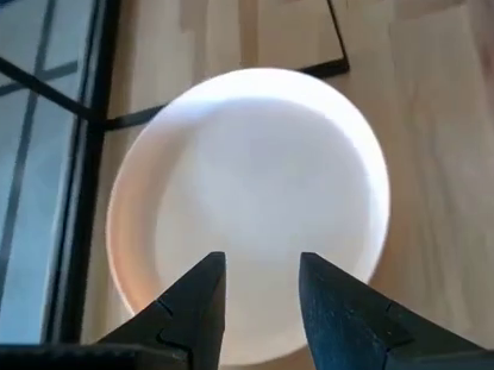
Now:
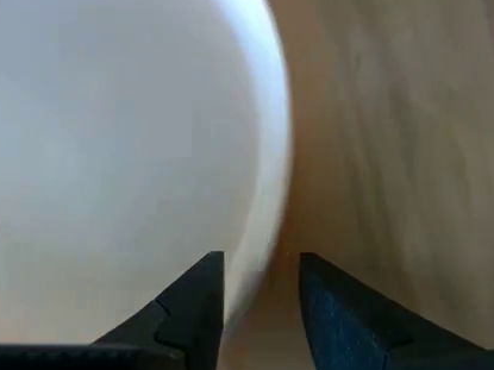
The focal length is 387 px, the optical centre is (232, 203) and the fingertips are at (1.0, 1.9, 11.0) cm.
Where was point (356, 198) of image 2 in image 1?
[425, 266]
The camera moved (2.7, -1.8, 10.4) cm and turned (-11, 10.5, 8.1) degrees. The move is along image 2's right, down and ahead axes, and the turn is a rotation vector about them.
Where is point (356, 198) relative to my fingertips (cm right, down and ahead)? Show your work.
Match in image 1: (425, 266)
Lens distortion: small
With the camera's turn undone = (425, 266) rotated by (11, -10.5, -8.1) degrees = (343, 169)
Disparity in y = 169 - 198 = -29 px
Pixels from centre = 169 - 203 = -34 px
Depth = (focal length * move down - pixels from centre * move ahead) / disparity = (387 * (-1.8) - (-34) * 10.4) / (-29) = (-696.6 - (-353.6)) / (-29) = -343 / (-29) = 11.8 cm
Right of the camera = (x - centre x) * depth / focal length = (356 - 232) * 11.8 / 387 = 3.8 cm
Down from the camera = (y - centre y) * depth / focal length = (198 - 203) * 11.8 / 387 = -0.2 cm
From the fingertips = (right, down, depth) - fingertips = (3.8, -0.2, 11.8) - (1.0, 1.9, 11.0) = (2.8, -2.1, 0.8) cm
Between the fingers? no
